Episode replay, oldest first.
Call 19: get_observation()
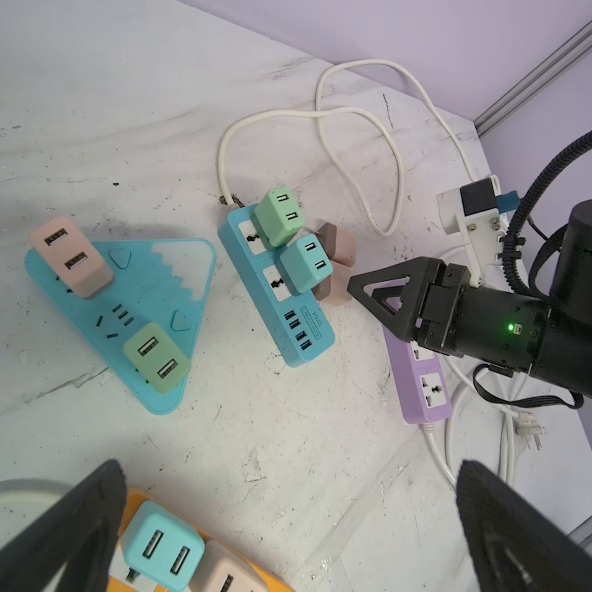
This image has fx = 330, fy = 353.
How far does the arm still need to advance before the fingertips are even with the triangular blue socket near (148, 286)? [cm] 17.6
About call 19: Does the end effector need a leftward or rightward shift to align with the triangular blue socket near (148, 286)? left
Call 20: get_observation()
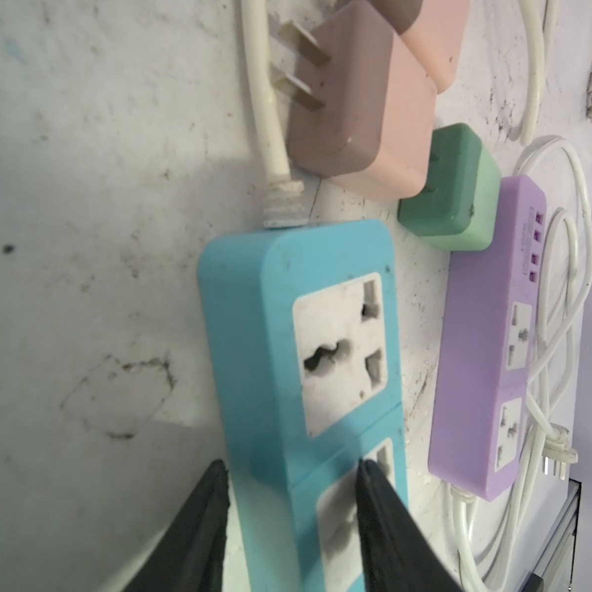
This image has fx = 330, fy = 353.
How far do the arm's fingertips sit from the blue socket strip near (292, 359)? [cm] 4.0
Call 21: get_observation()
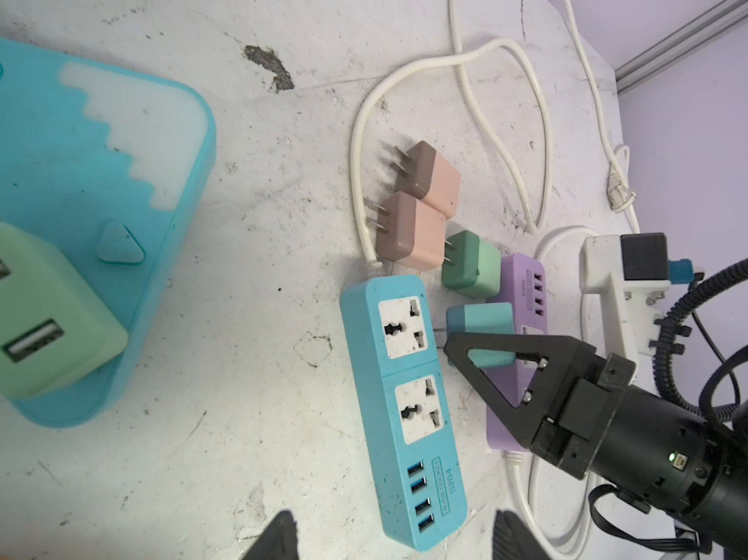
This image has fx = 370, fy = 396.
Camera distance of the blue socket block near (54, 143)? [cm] 13.4
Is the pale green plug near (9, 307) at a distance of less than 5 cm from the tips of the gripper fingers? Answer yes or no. no
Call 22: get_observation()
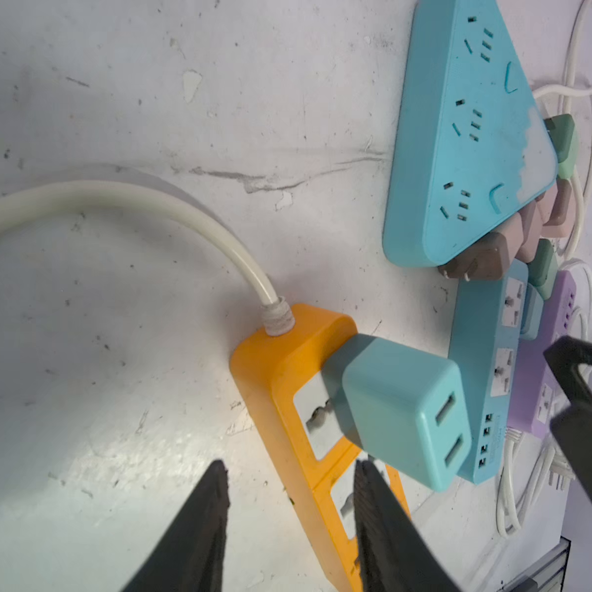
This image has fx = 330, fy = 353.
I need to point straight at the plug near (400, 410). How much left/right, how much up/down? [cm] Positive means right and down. [3.4, -0.9]
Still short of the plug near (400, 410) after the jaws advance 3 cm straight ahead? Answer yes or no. no
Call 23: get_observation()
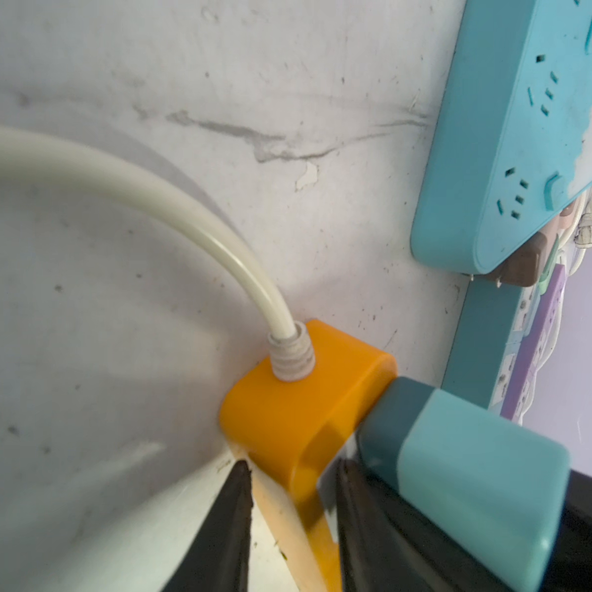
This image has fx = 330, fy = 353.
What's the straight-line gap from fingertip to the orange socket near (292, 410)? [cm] 2.2
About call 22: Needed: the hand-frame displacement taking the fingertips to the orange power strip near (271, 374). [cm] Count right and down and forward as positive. [-0.8, -0.7, 3.5]
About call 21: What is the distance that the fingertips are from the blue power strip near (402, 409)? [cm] 13.2
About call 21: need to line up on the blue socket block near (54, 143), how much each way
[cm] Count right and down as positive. [-12.4, -8.2]
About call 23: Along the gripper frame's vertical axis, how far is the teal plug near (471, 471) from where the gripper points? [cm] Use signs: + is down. -1.8
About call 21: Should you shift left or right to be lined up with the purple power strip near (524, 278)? right
